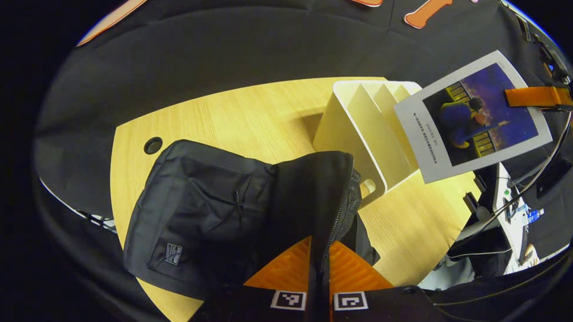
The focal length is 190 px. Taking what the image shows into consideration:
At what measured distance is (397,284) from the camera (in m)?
0.29

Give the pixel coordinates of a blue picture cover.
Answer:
[472, 115]

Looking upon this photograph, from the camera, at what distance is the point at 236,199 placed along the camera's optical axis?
33.2 cm

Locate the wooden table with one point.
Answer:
(233,115)

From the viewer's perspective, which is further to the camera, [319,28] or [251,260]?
[319,28]

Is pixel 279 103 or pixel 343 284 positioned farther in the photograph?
pixel 279 103

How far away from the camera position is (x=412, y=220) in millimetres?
397

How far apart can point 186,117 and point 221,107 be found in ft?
0.36

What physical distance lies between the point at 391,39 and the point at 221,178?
2.373 ft

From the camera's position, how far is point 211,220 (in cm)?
31.0

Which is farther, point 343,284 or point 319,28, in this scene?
point 319,28

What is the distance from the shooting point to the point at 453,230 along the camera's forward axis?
1.276 feet

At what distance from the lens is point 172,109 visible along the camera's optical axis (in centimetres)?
48.4

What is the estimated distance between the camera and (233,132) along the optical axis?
47.5 cm

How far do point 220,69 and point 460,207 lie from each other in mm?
930

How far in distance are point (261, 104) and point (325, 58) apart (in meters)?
0.28

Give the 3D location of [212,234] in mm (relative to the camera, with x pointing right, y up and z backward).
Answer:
(-137, -145, -297)

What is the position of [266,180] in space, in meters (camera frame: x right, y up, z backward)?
(-0.038, -0.041, -0.346)

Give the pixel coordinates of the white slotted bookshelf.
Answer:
(351, 127)

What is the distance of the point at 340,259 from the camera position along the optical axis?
100mm

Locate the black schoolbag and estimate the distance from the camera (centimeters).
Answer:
[204,210], 31.3 centimeters
